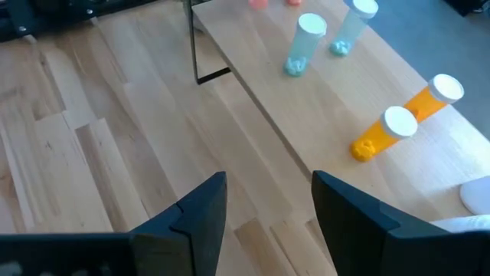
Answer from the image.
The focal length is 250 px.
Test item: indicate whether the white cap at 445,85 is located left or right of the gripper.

Right, judging by the image.

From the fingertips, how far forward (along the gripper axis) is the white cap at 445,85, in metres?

Around 0.115 metres to go.

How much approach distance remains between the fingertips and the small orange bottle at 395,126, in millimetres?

The small orange bottle at 395,126 is 81 millimetres ahead.

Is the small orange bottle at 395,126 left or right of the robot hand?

The small orange bottle at 395,126? right.

